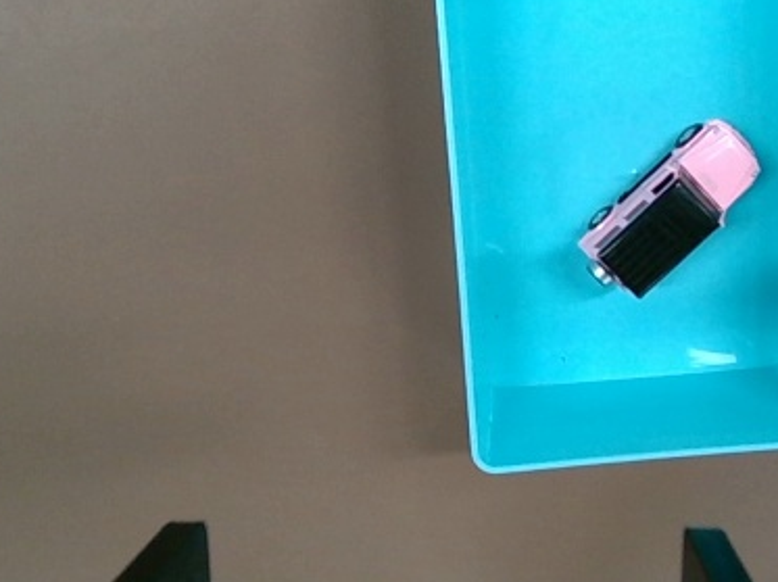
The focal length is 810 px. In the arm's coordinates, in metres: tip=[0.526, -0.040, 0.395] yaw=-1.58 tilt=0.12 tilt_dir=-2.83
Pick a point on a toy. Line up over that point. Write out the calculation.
Toy: pixel (635, 238)
Going straight down, the gripper lands at: (462, 235)
Offset right in the picture ≈ 0.107 m
Offset up in the picture ≈ -0.014 m
Picture right, in the arm's axes = (cos(yaw), sin(yaw)) = (cos(-1.58), sin(-1.58)) = (-0.009, -1.000)
Picture up, in the arm's axes = (-sin(yaw), cos(yaw)) = (1.000, -0.009)
Move = offset right · picture right + offset up · picture up = 0.107 · (-0.009, -1.000) + (-0.014) · (1.000, -0.009) = (-0.015, -0.107) m
Target = tip + move = (0.526, -0.040) + (-0.015, -0.107) = (0.511, -0.147) m
Distance to move = √((-0.015)² + (-0.107)²) = 0.108 m
Lined up before the move (within 0.02 m)? 0.108 ≥ 0.02, so no
